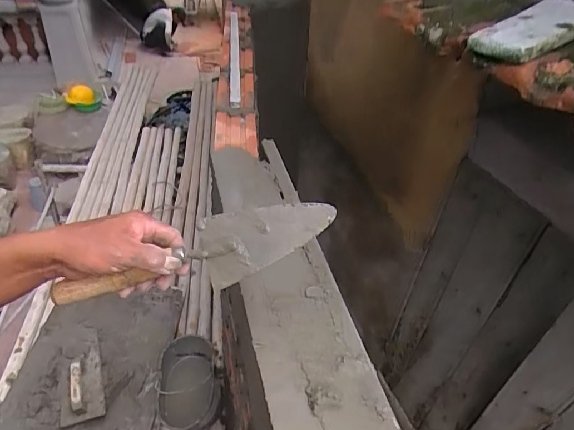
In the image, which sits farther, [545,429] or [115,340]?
[115,340]

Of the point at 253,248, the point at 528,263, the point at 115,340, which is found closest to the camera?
the point at 253,248

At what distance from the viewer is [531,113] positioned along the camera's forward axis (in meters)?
1.048

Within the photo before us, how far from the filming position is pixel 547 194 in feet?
3.528

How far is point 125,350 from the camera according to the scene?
1517mm

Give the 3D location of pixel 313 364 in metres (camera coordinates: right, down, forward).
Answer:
(0.032, 0.182, 0.534)

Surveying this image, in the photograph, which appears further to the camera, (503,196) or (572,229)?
(503,196)

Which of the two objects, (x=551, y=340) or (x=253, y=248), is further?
(x=551, y=340)

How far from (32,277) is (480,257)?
1.134 metres

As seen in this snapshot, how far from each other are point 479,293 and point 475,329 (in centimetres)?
13.1

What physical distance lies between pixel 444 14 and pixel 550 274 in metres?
0.647

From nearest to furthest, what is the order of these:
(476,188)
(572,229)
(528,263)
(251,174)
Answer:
(251,174) → (572,229) → (528,263) → (476,188)

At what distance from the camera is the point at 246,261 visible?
0.494 metres

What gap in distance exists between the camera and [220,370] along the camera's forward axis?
1498 millimetres

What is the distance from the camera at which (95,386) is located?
4.436 feet

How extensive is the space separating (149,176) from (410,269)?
5.286 ft

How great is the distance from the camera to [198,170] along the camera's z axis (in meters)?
2.302

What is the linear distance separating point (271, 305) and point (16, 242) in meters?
0.317

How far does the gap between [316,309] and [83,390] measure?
105.5 cm

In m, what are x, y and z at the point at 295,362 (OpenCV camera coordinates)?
(0.010, 0.181, 0.536)

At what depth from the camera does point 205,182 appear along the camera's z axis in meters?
2.243

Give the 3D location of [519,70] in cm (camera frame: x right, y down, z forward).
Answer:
(36.2, -22.6, 69.6)

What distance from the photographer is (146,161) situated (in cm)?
259.9
